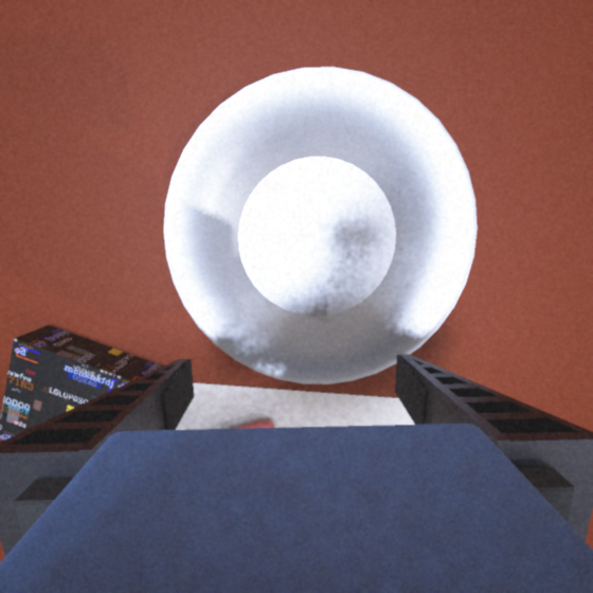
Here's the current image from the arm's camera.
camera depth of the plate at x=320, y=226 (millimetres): 161
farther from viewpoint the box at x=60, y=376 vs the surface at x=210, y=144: box at x=60, y=376
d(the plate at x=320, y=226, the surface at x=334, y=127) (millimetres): 44
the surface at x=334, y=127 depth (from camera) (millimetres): 144
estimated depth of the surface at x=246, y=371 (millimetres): 186
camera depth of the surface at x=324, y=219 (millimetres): 160
